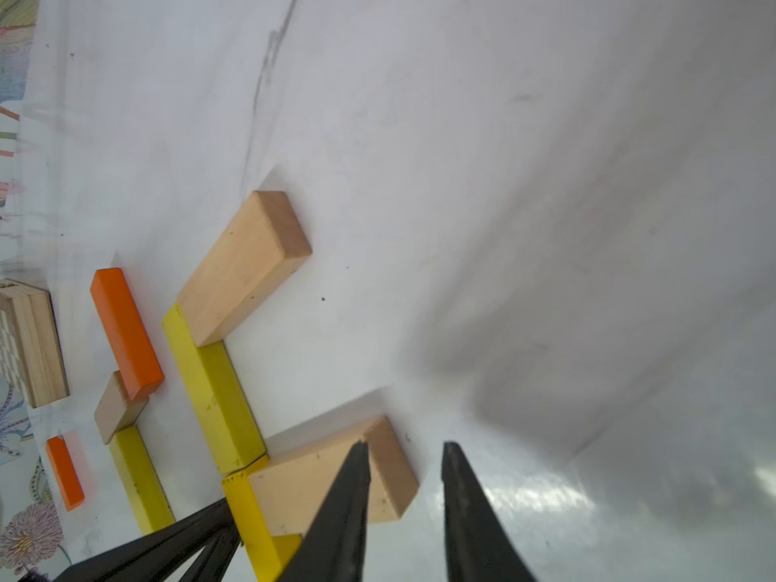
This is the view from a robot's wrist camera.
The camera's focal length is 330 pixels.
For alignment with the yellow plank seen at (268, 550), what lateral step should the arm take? Left: 6.3 cm.
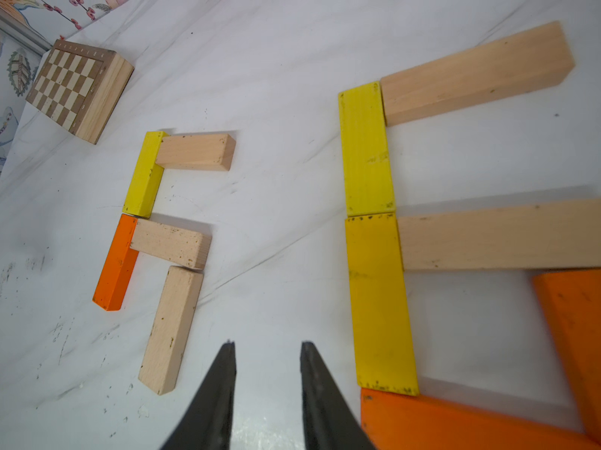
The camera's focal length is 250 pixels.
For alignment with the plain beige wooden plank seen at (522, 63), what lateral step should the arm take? Right: 14.3 cm.
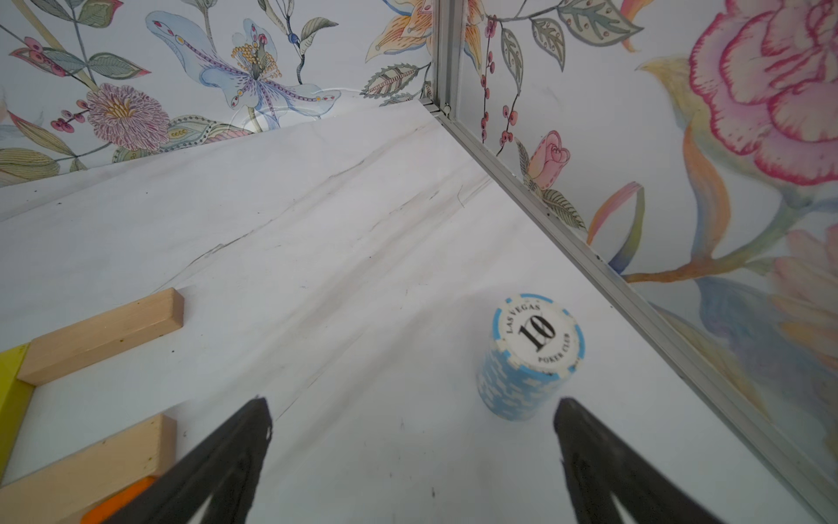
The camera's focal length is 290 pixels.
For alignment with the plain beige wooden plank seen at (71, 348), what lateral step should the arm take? Left: 23.3 cm.
